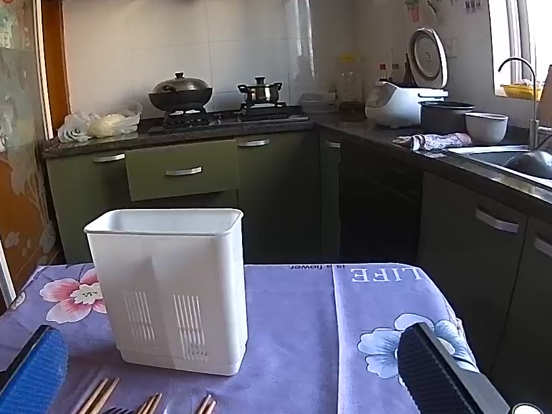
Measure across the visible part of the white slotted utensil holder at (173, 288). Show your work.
Actual size: about 16.5 cm
Opposite edges: (166, 208), (166, 368)
Size in the image = 368 - 208 = 160 px
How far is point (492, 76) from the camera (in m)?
1.249
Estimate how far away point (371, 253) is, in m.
1.378
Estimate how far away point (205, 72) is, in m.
2.205
